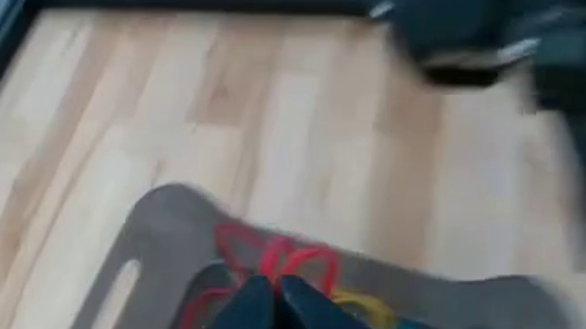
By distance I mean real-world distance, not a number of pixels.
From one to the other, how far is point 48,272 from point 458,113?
0.29m

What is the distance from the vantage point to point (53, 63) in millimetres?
430

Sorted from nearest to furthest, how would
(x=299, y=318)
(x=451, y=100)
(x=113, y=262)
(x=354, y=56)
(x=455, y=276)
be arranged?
(x=299, y=318) → (x=455, y=276) → (x=113, y=262) → (x=451, y=100) → (x=354, y=56)

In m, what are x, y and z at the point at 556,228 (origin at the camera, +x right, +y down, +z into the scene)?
(0.144, 0.036, 0.303)

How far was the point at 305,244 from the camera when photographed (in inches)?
12.35

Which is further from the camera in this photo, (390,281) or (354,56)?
(354,56)

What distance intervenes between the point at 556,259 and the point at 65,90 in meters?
0.36

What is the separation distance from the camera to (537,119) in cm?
34.2

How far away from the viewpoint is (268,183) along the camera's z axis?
1.118ft

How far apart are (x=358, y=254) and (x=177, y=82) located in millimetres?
195

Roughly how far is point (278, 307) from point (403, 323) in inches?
8.21

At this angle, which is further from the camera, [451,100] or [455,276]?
[451,100]

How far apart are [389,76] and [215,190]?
14.4cm

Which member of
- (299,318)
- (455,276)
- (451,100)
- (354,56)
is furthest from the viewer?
(354,56)

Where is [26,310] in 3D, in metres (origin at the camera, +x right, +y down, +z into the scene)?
(-0.172, 0.094, 0.312)

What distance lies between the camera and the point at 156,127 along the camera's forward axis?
378 millimetres

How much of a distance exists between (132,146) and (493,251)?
0.25 m

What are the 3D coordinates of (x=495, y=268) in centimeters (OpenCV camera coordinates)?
(11.0, 5.8, 29.4)

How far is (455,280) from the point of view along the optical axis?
293 millimetres

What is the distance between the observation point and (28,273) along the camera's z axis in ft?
1.07

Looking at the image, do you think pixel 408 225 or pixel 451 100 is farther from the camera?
pixel 451 100

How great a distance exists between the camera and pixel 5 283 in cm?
32.5

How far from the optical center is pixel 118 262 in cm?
32.3
